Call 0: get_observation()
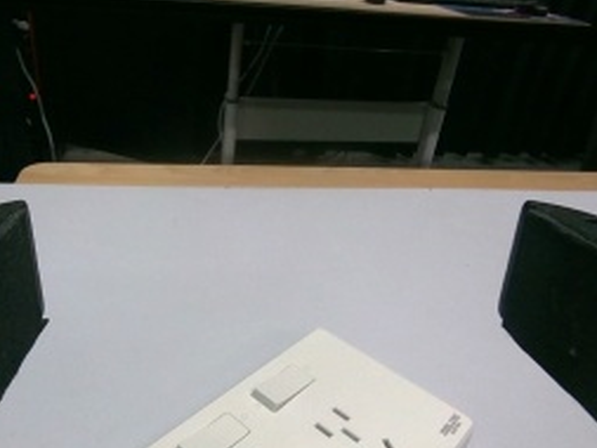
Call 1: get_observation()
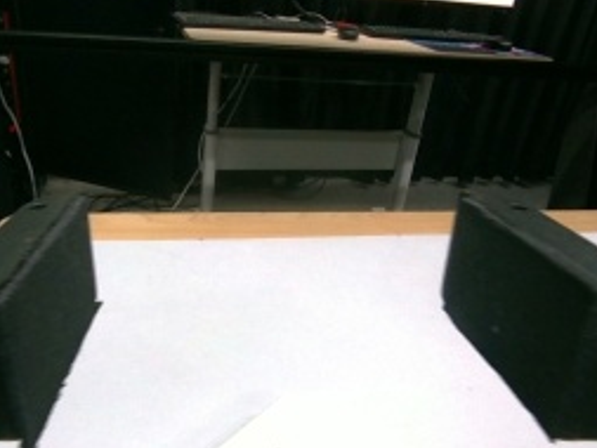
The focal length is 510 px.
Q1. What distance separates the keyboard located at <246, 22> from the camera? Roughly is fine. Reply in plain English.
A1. 58 inches from the camera.

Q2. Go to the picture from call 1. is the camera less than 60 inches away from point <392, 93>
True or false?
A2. False.

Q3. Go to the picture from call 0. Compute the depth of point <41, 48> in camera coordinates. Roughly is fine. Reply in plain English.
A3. The depth is 67 inches.

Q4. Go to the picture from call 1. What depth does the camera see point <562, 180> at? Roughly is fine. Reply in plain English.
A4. The depth is 62 inches.

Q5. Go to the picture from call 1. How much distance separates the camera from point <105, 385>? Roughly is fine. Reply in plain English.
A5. Somewhere near 12 inches.

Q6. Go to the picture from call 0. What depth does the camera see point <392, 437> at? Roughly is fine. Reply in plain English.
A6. 9 inches or so.

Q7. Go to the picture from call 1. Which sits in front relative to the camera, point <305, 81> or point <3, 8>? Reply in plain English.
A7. The nearer one is point <3, 8>.

